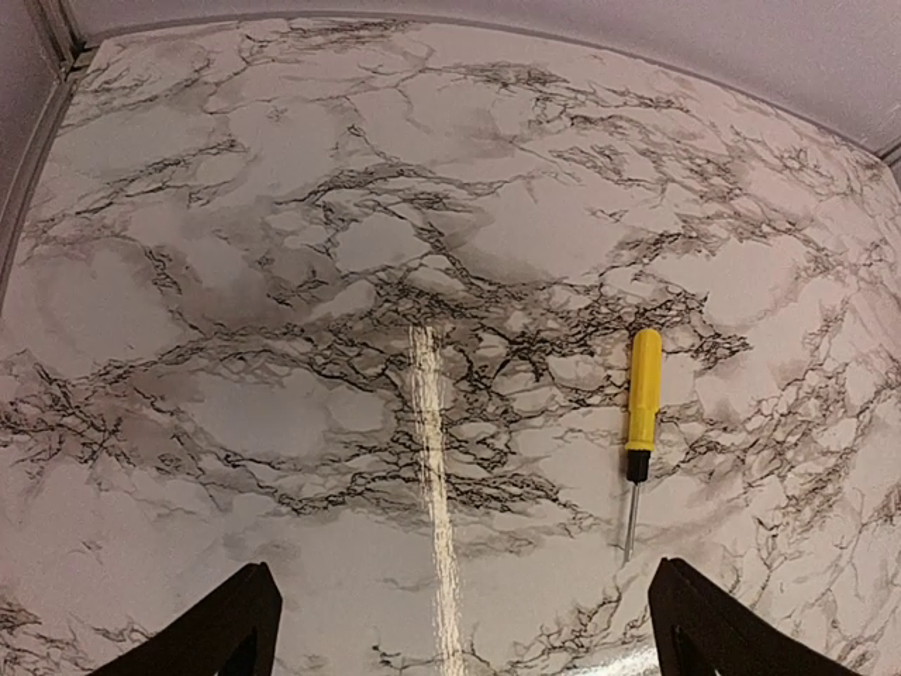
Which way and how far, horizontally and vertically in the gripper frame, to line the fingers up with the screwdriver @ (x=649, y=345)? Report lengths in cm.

To line the gripper up with the screwdriver @ (x=649, y=345) in its own frame, it should move 12.0 cm to the right and 3.0 cm down.

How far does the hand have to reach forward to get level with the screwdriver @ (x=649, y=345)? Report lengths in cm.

Along where the gripper points, the separation between its tips and the screwdriver @ (x=649, y=345) is 20.1 cm.

